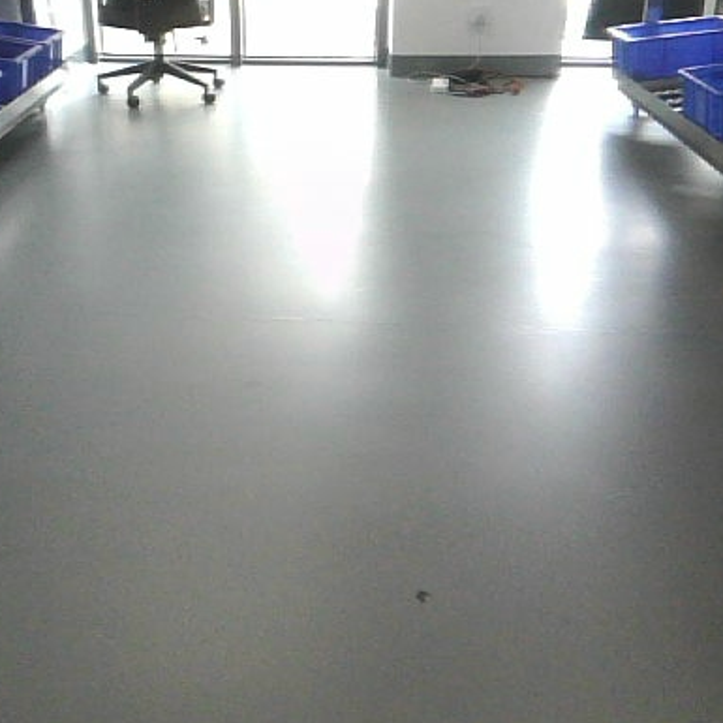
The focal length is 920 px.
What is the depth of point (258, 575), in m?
1.42
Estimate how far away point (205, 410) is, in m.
1.84
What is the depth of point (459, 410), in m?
1.84
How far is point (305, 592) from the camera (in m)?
1.38
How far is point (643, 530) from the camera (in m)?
1.49
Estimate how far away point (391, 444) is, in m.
1.73
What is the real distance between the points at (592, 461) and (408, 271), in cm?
101.7
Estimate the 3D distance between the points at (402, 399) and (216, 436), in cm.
40.8
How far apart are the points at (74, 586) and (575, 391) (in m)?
1.06
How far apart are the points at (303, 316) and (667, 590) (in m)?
1.09
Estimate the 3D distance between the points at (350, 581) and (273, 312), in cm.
94.2
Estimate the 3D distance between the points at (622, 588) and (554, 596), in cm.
10.1
